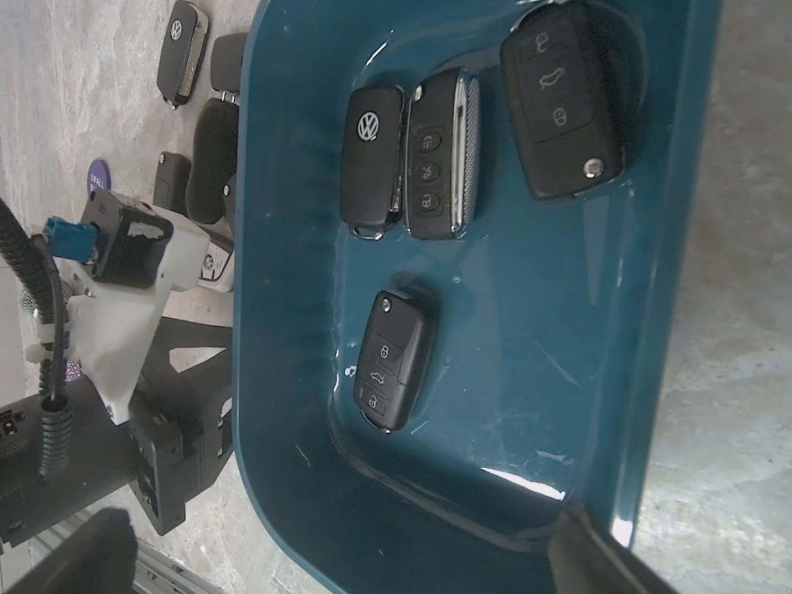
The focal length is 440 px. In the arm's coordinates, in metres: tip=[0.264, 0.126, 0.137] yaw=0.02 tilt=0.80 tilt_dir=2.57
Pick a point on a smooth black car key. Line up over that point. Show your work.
Smooth black car key: at (441, 153)
Going straight down, the gripper lands at: (526, 392)
Offset right in the image ≈ -0.029 m
Offset up in the image ≈ 0.096 m
Image right, in the arm's axes = (cos(yaw), sin(yaw)) = (cos(0.02), sin(0.02)) = (1.000, 0.020)
Image up, in the arm's axes = (-sin(yaw), cos(yaw)) = (-0.020, 1.000)
Move = offset right × image right + offset up × image up = -0.029 × (1.000, 0.020) + 0.096 × (-0.020, 1.000) = (-0.031, 0.095) m
Goal = tip + move = (0.264, 0.126) + (-0.031, 0.095) = (0.233, 0.221) m
Length of the move = √((-0.031)² + 0.095²) = 0.100 m
Lined up already (within 0.02 m)? 0.100 ≥ 0.02, so no
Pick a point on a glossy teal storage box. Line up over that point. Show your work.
Glossy teal storage box: at (415, 515)
Going straight down, the gripper lands at: (526, 392)
Offset right in the image ≈ -0.048 m
Offset up in the image ≈ -0.066 m
Image right, in the arm's axes = (cos(yaw), sin(yaw)) = (cos(0.02), sin(0.02)) = (1.000, 0.020)
Image up, in the arm's axes = (-sin(yaw), cos(yaw)) = (-0.020, 1.000)
Move = offset right × image right + offset up × image up = -0.048 × (1.000, 0.020) + (-0.066) × (-0.020, 1.000) = (-0.047, -0.067) m
Goal = tip + move = (0.264, 0.126) + (-0.047, -0.067) = (0.217, 0.059) m
Length of the move = √((-0.047)² + (-0.067)²) = 0.082 m
Lined up already (within 0.02 m)? 0.082 ≥ 0.02, so no
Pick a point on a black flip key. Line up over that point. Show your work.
Black flip key: at (376, 104)
Going straight down, the gripper lands at: (526, 392)
Offset right in the image ≈ -0.066 m
Offset up in the image ≈ 0.122 m
Image right, in the arm's axes = (cos(yaw), sin(yaw)) = (cos(0.02), sin(0.02)) = (1.000, 0.020)
Image up, in the arm's axes = (-sin(yaw), cos(yaw)) = (-0.020, 1.000)
Move = offset right × image right + offset up × image up = -0.066 × (1.000, 0.020) + 0.122 × (-0.020, 1.000) = (-0.068, 0.121) m
Goal = tip + move = (0.264, 0.126) + (-0.068, 0.121) = (0.196, 0.247) m
Length of the move = √((-0.068)² + 0.121²) = 0.139 m
Lined up already (within 0.02 m)? 0.139 ≥ 0.02, so no
